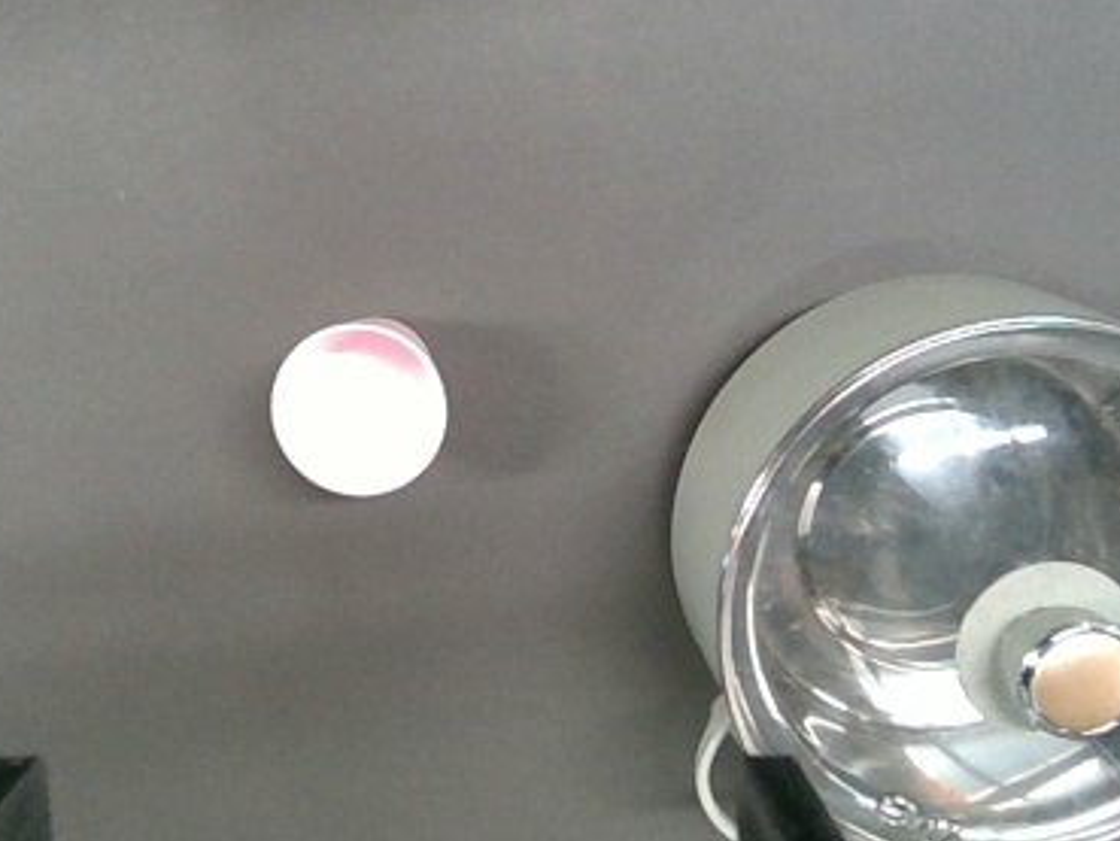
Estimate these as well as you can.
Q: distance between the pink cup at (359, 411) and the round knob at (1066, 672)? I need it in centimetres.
29.0 cm
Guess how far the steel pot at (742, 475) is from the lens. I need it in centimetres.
49.4 cm
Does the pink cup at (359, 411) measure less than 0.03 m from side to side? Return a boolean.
false
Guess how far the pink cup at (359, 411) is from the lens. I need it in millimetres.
511 mm
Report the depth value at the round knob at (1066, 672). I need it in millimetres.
413 mm
